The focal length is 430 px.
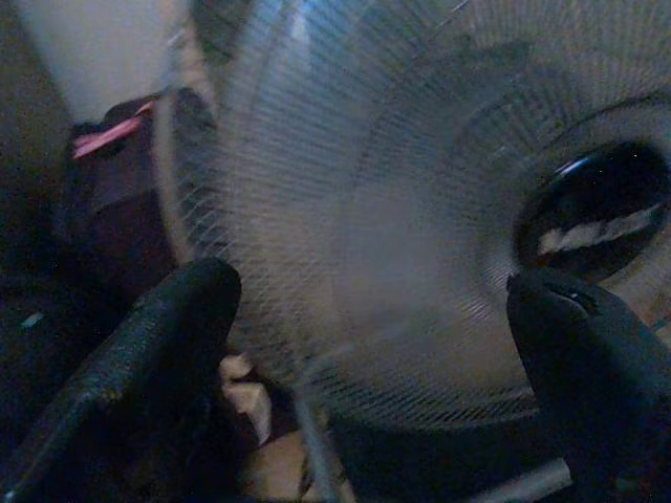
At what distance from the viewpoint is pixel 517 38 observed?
178mm

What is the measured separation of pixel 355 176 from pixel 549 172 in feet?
0.297

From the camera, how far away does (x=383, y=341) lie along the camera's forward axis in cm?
27.6

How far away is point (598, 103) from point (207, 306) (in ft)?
0.637

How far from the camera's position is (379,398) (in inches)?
11.48

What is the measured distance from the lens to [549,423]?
0.264 feet

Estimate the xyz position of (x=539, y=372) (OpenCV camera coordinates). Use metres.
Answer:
(0.041, 0.025, 0.086)

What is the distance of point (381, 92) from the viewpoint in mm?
188

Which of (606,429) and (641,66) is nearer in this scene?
(606,429)

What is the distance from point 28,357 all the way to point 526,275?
1.308 ft

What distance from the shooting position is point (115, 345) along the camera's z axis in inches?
2.55

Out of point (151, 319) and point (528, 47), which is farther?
point (528, 47)

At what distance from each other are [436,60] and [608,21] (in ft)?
0.237

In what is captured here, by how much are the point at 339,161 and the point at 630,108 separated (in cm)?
13.4

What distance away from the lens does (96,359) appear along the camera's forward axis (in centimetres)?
6.3

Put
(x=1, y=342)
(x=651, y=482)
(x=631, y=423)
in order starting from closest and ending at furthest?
1. (x=631, y=423)
2. (x=651, y=482)
3. (x=1, y=342)

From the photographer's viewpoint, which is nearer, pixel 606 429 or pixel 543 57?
pixel 606 429

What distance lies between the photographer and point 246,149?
0.654 feet

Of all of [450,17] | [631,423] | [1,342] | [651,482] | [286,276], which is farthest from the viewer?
[1,342]

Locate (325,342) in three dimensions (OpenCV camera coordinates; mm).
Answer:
(-9, 58, 271)

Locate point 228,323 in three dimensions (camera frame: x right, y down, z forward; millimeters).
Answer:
(-26, 17, 99)

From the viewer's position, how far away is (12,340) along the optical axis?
1.167 feet

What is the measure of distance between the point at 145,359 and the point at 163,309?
0.011 meters
